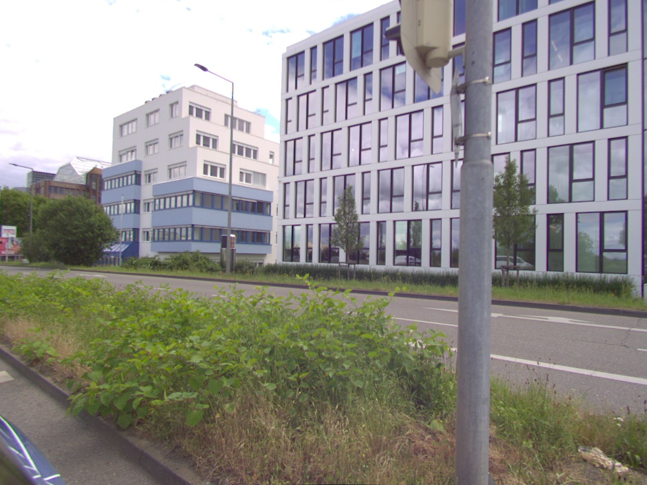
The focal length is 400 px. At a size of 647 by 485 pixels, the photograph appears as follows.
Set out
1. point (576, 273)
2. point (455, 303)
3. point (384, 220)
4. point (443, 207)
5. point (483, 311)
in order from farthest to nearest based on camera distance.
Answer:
point (384, 220)
point (443, 207)
point (576, 273)
point (455, 303)
point (483, 311)

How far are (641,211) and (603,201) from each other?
1581 mm

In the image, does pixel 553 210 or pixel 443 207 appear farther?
pixel 443 207

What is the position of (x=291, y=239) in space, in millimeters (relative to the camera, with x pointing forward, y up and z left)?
(33539, 224, 2604)

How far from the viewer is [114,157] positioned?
59576 mm

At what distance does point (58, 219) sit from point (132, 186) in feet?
62.6

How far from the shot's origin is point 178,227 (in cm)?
4600

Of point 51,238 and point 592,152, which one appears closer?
point 592,152

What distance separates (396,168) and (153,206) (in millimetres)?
34201

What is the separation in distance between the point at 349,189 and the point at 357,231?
2.51 meters

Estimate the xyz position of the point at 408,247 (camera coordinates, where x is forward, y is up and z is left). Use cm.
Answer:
(3056, -34, -653)

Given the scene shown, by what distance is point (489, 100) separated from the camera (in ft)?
6.26

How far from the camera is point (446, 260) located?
24459mm

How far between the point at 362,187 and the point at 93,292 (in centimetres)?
2254

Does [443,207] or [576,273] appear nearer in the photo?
[576,273]

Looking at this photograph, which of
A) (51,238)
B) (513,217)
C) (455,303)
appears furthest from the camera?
(51,238)

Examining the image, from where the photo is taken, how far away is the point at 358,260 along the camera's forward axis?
1144 inches

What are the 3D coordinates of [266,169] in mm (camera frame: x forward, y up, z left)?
(53264, 9372, 7413)

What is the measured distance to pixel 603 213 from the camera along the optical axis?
1937 centimetres

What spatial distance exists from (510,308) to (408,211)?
54.4 ft

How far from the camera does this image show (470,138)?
2281 mm

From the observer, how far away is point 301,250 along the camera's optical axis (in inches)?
1279

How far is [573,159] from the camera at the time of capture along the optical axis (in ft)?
66.4
